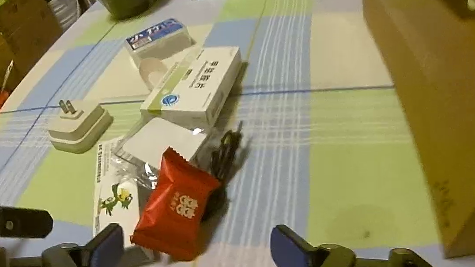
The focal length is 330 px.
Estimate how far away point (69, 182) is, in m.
0.33
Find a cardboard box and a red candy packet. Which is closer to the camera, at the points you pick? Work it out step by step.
Cardboard box: at (191, 93), depth: about 31.7 cm
Red candy packet: at (169, 225), depth: about 21.7 cm
Comparison: 21.7 < 31.7
Closer to the camera: red candy packet
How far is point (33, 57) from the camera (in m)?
1.21
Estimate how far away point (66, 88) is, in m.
0.48
